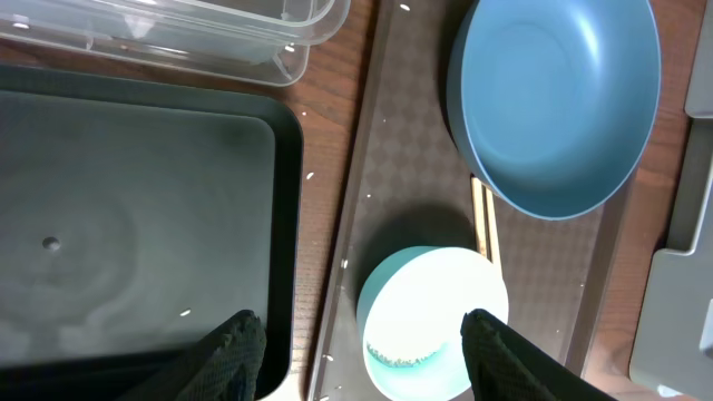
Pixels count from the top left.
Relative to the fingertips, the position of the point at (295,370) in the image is lower.
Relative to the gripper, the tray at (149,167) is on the left.
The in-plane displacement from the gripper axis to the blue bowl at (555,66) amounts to 17.4 centimeters to the right and 3.9 centimeters up.
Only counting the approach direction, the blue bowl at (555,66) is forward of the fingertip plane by 26.8 centimeters.
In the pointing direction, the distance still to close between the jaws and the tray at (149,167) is 13.4 centimeters.
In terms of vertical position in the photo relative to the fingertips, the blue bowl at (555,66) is further up.
